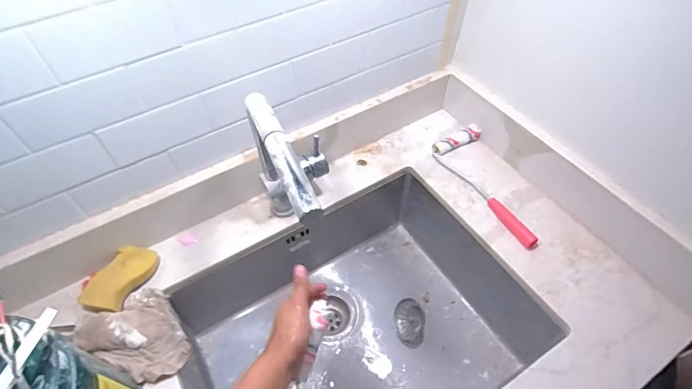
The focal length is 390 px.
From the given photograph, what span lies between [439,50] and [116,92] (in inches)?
23.19

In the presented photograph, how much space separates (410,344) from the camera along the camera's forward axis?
814 millimetres

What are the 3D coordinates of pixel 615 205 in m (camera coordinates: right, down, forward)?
(0.439, 0.018, 0.642)

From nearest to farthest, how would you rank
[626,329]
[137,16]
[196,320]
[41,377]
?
[41,377]
[137,16]
[626,329]
[196,320]

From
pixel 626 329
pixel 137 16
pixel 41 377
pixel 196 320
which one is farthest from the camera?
pixel 196 320

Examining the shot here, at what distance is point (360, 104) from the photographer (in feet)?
2.584

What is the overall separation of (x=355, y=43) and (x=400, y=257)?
49.8 centimetres

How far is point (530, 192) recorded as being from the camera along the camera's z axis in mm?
769

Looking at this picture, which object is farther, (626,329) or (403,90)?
(403,90)

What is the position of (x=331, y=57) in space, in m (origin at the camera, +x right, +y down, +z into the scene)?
(-0.024, -0.234, 0.673)

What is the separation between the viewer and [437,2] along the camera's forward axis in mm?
720

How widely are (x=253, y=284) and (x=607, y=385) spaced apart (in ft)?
2.134

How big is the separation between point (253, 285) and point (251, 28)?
1.754 ft

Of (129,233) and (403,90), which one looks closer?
(129,233)

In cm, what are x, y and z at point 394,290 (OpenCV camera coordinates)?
(10.9, 21.6, 88.8)

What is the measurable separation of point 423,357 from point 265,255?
391 millimetres

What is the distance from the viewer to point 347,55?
27.17 inches

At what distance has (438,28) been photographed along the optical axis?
2.500ft

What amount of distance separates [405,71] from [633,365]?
618 millimetres

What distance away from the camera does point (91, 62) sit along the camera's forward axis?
0.484 m

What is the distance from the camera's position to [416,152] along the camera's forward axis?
84.2 cm

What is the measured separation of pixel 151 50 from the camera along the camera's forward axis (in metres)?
0.507

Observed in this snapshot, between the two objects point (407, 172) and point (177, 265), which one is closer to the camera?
point (177, 265)
